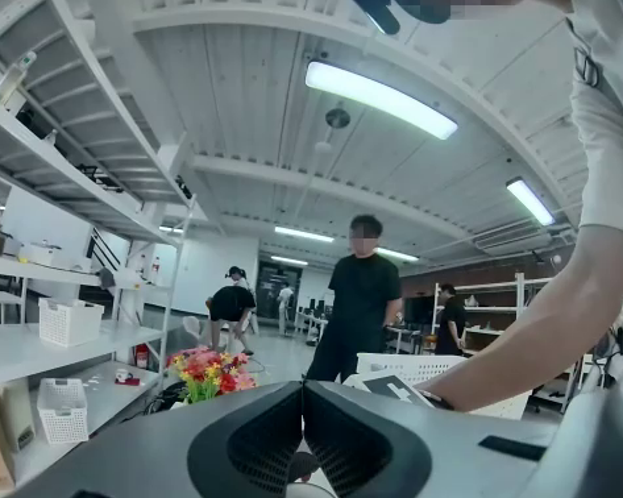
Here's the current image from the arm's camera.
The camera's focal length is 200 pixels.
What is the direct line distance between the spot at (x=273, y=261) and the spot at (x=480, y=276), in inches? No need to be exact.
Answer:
Approx. 210 inches.
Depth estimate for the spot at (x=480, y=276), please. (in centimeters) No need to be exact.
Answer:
Approx. 370 centimeters.
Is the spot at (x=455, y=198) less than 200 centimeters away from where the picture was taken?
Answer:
No.
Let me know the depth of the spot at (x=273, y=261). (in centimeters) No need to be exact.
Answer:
Approx. 584 centimeters.
